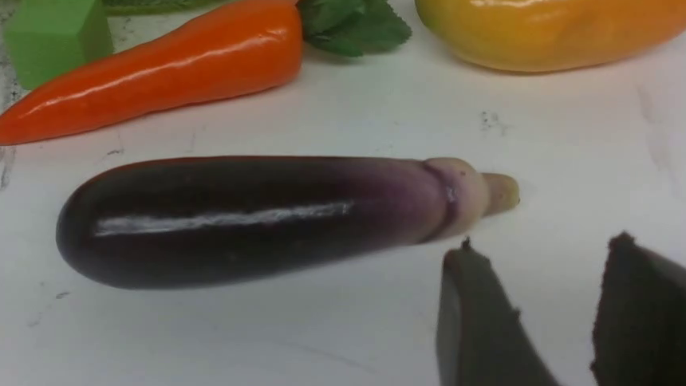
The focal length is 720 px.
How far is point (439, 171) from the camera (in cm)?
25.5
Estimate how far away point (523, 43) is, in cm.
30.6
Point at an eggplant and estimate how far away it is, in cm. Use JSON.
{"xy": [178, 222], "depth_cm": 23.5}
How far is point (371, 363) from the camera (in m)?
0.23
